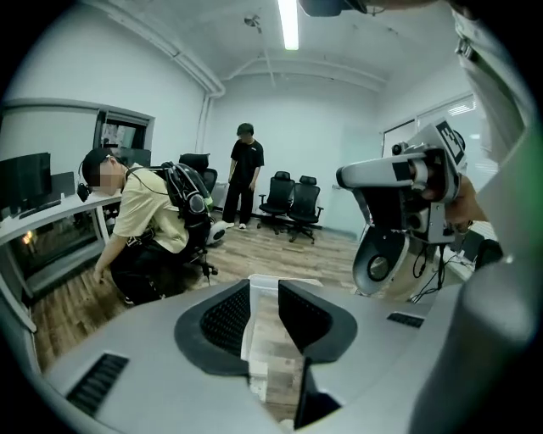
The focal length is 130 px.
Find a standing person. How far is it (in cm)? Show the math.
Location: (247, 174)
Edges: (229, 175), (257, 179)
Span in the image = sqrt((257 - 229)^2 + (179 - 175)^2) = 28 px
Physical span ≈ 46.5 cm
Distance from the camera = focal length * physical span / span in the image = 130 * 46.5 / 28 = 215.9 cm
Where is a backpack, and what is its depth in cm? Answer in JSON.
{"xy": [192, 197], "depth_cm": 74.4}
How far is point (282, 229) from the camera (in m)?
2.529
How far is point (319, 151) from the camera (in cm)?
232.3
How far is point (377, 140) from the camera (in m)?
1.985
